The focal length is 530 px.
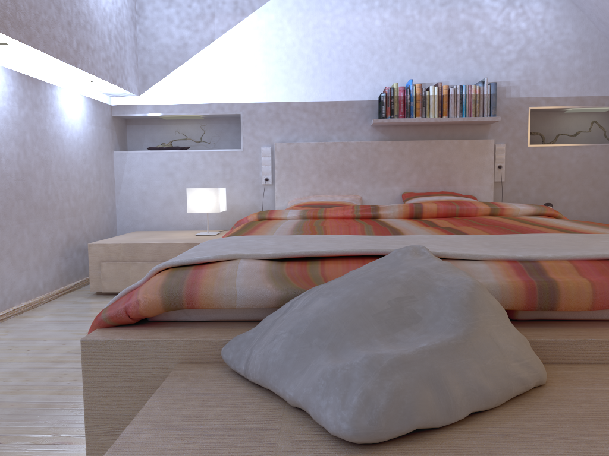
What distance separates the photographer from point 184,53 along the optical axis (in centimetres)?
407

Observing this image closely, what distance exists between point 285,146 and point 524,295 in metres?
2.99

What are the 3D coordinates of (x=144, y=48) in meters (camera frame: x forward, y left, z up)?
(4.07, 1.24, 1.39)

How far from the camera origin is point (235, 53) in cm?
405

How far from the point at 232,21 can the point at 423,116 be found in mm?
1623

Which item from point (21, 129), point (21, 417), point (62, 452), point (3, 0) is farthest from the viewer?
point (21, 129)

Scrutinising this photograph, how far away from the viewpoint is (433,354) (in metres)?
0.87

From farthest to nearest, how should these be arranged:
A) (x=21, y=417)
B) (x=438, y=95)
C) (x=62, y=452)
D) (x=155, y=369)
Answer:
(x=438, y=95) > (x=21, y=417) > (x=62, y=452) > (x=155, y=369)

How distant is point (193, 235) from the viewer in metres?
3.70

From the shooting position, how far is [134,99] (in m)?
4.11

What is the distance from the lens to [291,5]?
4.00m

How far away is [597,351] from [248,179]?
10.7 feet

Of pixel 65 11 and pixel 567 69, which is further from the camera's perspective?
pixel 567 69

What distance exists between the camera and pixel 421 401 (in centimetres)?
81

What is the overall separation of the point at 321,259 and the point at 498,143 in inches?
122

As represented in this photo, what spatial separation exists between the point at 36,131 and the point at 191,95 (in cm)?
133

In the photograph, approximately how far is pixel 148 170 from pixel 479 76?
265cm

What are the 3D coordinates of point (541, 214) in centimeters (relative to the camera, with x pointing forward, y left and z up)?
(297, -134, 8)

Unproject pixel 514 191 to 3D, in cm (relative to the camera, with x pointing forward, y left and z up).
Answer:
(406, -161, 28)

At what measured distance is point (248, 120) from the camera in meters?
4.09

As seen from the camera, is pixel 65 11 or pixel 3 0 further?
pixel 65 11

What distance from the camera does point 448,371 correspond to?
855mm
